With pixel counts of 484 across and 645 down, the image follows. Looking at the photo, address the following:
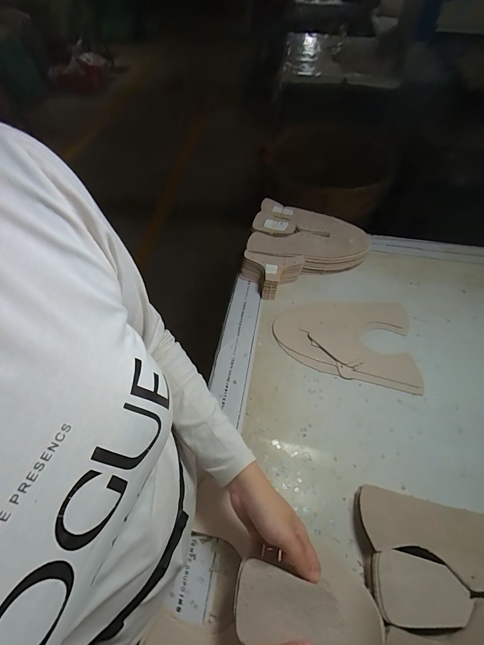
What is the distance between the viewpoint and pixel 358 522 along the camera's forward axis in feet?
1.347

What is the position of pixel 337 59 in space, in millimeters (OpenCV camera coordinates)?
(568, -1567, 1848)

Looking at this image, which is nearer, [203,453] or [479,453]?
[203,453]

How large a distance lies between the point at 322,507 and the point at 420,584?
0.126 m

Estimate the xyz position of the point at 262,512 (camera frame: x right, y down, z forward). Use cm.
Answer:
(2.1, 19.1, 30.4)

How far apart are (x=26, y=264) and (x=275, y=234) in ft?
1.958

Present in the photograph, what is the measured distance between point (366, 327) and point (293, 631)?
1.557ft

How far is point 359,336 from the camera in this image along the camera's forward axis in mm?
594

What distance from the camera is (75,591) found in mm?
162

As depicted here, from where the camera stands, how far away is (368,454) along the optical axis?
462mm

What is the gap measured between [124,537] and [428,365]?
21.57 inches

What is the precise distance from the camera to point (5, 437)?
0.462 feet

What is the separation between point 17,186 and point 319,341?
0.503 m

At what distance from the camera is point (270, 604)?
0.296 m

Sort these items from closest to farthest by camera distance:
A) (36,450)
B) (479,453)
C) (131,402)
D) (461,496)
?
(36,450), (131,402), (461,496), (479,453)

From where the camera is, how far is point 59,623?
15.4 centimetres

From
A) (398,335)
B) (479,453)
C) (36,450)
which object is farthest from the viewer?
(398,335)

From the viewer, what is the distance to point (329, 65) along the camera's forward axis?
6.258ft

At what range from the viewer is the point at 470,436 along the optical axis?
19.23 inches

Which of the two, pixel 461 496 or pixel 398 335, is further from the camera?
pixel 398 335

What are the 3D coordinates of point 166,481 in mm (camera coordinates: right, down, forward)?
(-74, 156, 295)

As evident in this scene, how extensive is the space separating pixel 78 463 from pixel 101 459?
0.013 metres
